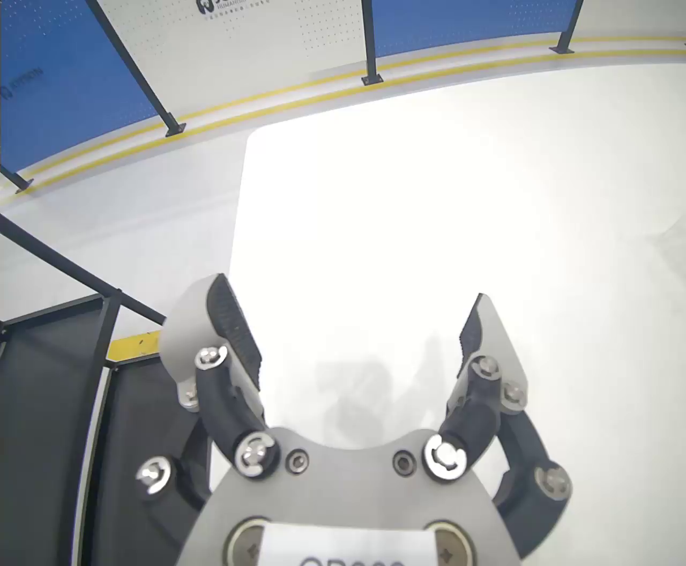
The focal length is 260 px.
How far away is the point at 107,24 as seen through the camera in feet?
2.812

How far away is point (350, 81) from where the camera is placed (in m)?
1.496

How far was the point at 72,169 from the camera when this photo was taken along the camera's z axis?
1.280 meters

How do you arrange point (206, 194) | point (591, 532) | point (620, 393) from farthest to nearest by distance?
point (206, 194), point (620, 393), point (591, 532)

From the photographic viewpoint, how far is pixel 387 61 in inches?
61.45

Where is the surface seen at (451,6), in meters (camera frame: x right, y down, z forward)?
(0.540, -1.480, 1.248)

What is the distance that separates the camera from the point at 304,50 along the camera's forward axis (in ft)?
4.275

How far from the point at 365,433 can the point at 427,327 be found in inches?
3.20

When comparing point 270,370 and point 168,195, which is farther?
point 168,195

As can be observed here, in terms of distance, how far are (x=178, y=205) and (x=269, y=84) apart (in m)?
0.861

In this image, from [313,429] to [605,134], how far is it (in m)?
0.451

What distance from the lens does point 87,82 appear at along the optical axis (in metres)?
0.974

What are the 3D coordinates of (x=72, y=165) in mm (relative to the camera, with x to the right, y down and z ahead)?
(-1511, -639, 1283)

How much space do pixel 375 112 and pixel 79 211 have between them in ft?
5.098

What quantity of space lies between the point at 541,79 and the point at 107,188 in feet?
5.683

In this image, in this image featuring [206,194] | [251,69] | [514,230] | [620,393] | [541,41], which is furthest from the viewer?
[541,41]

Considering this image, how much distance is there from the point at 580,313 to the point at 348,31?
1759 mm

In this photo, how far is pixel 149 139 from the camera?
4.318ft

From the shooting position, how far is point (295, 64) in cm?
134.1

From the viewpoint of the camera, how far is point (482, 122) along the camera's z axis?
0.313 meters

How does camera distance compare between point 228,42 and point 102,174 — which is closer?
point 228,42

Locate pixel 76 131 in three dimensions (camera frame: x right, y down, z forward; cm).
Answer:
(-131.5, -73.3, 112.3)

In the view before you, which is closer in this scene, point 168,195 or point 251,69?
point 168,195
